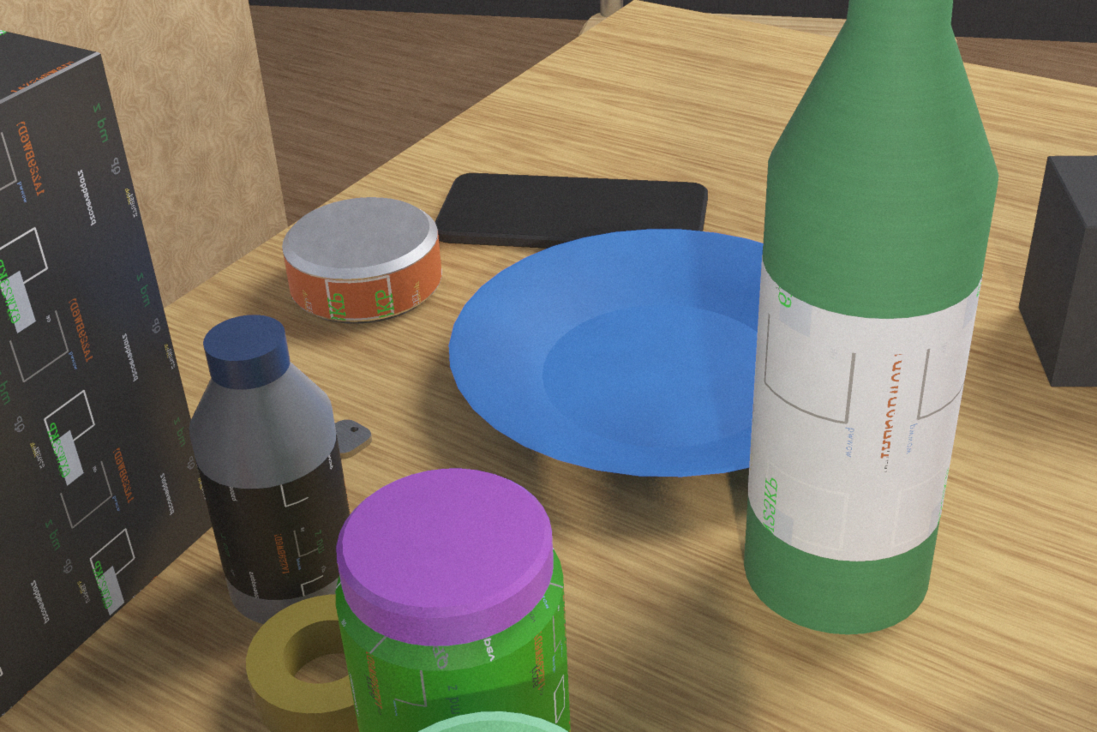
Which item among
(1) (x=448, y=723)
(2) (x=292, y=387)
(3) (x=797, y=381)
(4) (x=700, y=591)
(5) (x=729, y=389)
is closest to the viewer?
(1) (x=448, y=723)

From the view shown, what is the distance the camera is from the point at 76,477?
0.518 meters

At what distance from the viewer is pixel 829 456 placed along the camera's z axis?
48.5 cm

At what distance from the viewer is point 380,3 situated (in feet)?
9.667

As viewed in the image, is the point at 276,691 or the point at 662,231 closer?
the point at 276,691

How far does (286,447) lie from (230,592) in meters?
0.091

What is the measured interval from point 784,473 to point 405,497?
16.4 cm

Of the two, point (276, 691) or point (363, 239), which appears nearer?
point (276, 691)

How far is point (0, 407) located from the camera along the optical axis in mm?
476

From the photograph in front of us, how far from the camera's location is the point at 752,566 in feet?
1.804

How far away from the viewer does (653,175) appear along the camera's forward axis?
2.796ft

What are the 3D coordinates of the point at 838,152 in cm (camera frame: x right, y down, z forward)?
(9.2, -6.8, 42.8)

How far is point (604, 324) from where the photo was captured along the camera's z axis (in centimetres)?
71.1

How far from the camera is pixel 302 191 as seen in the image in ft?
7.529

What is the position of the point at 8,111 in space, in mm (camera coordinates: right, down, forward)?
(-178, -84, 445)

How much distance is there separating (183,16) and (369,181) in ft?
3.647

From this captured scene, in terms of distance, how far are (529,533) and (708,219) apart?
1.471 feet
